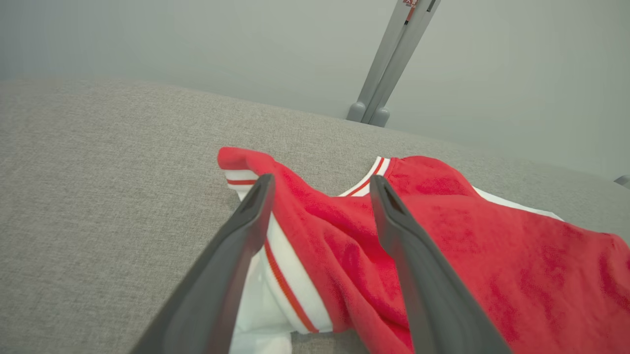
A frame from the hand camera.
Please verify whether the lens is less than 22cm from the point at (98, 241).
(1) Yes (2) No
(1)

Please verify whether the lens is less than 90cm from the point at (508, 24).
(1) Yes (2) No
(1)

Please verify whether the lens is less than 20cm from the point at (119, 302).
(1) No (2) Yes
(2)

